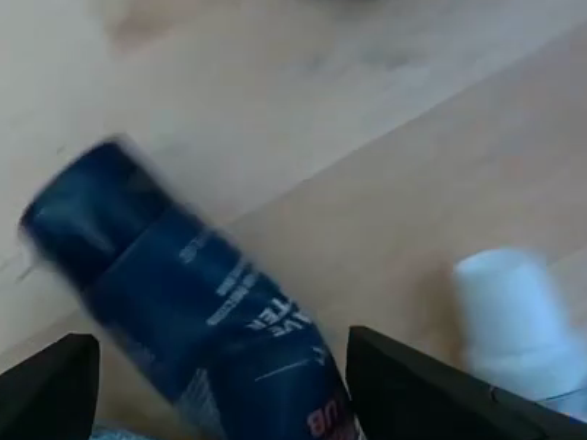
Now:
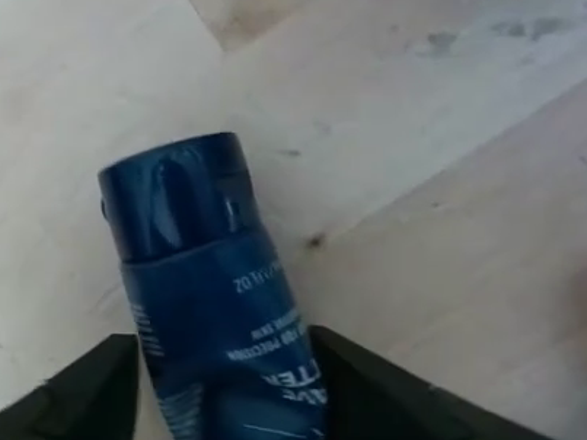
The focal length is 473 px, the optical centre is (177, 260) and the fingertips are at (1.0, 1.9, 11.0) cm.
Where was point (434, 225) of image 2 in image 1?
[314, 220]
